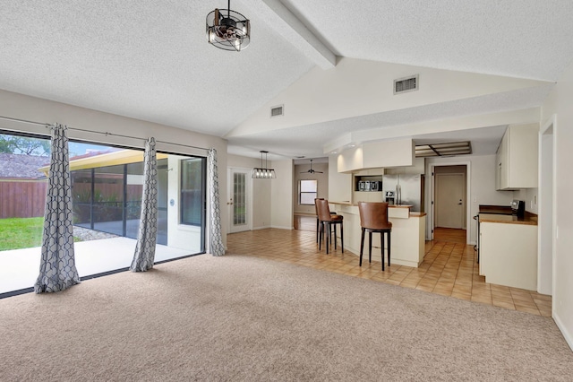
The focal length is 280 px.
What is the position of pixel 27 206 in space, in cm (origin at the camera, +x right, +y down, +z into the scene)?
(-333, 20, 355)

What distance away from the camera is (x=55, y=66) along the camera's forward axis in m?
3.11

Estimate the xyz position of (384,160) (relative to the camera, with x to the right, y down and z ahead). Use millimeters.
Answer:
(1837, -579, 5184)

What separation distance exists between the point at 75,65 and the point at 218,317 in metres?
3.24

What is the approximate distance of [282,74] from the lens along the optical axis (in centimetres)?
438

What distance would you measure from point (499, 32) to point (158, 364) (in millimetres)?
3808

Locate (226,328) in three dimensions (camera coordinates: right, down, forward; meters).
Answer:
(-0.55, 1.28, 2.57)

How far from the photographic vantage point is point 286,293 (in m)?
3.44

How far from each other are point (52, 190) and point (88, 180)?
63 cm

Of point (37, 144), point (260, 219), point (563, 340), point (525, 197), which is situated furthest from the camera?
point (260, 219)

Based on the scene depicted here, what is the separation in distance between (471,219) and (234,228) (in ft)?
20.9

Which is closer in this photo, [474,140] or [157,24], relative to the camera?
[157,24]

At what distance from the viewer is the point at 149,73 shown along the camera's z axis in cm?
358

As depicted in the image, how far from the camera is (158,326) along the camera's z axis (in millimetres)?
2623

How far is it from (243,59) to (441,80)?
8.39ft

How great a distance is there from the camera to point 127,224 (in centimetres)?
472

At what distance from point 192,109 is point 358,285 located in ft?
12.4

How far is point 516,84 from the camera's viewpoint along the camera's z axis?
2994 mm

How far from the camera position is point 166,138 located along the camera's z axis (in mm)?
4992

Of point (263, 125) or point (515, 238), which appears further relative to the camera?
point (263, 125)

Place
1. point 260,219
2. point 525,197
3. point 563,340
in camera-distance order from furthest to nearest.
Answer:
point 260,219 → point 525,197 → point 563,340

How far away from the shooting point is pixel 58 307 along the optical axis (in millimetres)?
3061

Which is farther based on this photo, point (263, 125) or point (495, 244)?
point (263, 125)
